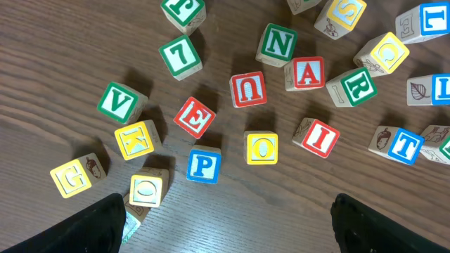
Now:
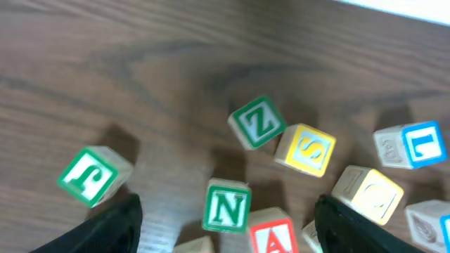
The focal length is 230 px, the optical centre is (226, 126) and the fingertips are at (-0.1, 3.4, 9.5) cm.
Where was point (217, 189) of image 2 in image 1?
[273, 28]
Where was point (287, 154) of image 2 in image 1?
[328, 10]
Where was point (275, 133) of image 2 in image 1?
out of view
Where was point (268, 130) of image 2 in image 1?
out of view
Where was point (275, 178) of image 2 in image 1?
[312, 39]
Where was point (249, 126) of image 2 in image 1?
out of view
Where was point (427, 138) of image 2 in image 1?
[440, 13]
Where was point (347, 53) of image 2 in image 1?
out of view
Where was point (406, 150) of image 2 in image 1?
[420, 21]
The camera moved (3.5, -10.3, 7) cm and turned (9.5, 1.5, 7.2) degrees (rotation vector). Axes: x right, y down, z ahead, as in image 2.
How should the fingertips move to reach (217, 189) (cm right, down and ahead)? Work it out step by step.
Same point in image 1: (273, 28)
Lens distortion: small
Corrected for the turn = (273, 28) rotated by (-9.5, -1.5, -7.2) degrees = (255, 66)
Parallax in y = 66 - 189 = -123 px
Pixels from centre = 66 - 126 = -60 px
Depth = (focal length * move down - pixels from centre * move ahead) / parallax = (230 * (-10.3) - (-60) * 7) / (-123) = (-2369 - (-420)) / (-123) = -1949 / (-123) = 15.8 cm
Right of the camera = (x - centre x) * depth / focal length = (217 - 226) * 15.8 / 230 = -0.6 cm
Down from the camera = (y - centre y) * depth / focal length = (189 - 126) * 15.8 / 230 = 4.3 cm
Offset = (right, down, depth) - fingertips = (-0.6, 4.3, 15.8) - (-0.1, 3.4, 9.5) = (-0.5, 0.9, 6.3) cm
Between the fingers? no
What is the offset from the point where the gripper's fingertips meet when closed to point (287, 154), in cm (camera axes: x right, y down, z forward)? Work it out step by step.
Same point in image 1: (328, 10)
Lens distortion: small
Corrected for the turn = (328, 10) rotated by (-9.5, -1.5, -7.2) degrees = (302, 45)
Parallax in y = 45 - 154 = -109 px
Pixels from centre = 45 - 126 = -81 px
Depth = (focal length * move down - pixels from centre * move ahead) / parallax = (230 * (-10.3) - (-81) * 7) / (-109) = (-2369 - (-567)) / (-109) = -1802 / (-109) = 16.5 cm
Right of the camera = (x - centre x) * depth / focal length = (287 - 226) * 16.5 / 230 = 4.4 cm
Down from the camera = (y - centre y) * depth / focal length = (154 - 126) * 16.5 / 230 = 2.0 cm
Offset = (right, down, depth) - fingertips = (4.4, 2.0, 16.5) - (-0.1, 3.4, 9.5) = (4.5, -1.4, 7.0) cm
Between the fingers? no
